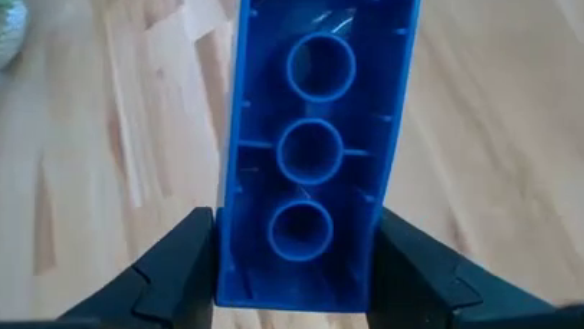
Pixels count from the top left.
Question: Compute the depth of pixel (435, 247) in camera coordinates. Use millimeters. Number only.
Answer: 86

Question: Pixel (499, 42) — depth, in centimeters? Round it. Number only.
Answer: 27

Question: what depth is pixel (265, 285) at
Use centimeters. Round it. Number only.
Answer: 9

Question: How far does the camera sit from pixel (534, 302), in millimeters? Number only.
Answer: 68

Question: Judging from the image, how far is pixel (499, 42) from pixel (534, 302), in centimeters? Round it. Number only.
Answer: 24

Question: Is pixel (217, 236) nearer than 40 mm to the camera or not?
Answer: No.

